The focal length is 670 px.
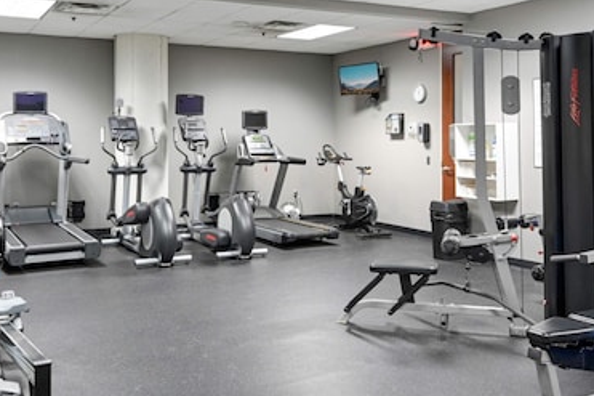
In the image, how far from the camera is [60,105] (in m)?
8.98

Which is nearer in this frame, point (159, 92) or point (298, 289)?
point (298, 289)

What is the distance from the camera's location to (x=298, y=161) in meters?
8.70

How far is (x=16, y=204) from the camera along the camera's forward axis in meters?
8.73

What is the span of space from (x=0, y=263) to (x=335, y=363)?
4412 millimetres

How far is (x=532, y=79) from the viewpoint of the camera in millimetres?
6671

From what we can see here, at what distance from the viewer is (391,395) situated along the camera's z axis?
11.8 feet

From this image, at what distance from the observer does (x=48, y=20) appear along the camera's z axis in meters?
7.60

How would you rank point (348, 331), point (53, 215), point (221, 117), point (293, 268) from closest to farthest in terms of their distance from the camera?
point (348, 331)
point (293, 268)
point (53, 215)
point (221, 117)

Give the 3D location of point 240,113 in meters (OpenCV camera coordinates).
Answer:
(-0.84, -1.28, 9.96)

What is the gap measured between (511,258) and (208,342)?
3.83m

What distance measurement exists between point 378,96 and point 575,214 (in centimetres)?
563

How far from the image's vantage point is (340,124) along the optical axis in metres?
10.6

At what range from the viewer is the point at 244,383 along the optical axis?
3.78m

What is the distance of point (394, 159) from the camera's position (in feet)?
30.4

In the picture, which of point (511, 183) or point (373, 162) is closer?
point (511, 183)

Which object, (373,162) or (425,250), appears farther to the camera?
(373,162)

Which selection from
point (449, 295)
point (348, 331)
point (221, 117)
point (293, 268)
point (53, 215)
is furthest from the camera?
point (221, 117)

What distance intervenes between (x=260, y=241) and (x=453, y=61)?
3.34 m

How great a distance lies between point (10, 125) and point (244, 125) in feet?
9.56

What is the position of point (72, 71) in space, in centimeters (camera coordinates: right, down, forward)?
(-301, -171, 901)

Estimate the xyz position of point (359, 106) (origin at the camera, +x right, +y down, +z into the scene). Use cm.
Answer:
(96, -140, 1008)

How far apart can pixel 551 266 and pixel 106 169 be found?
6.61 meters
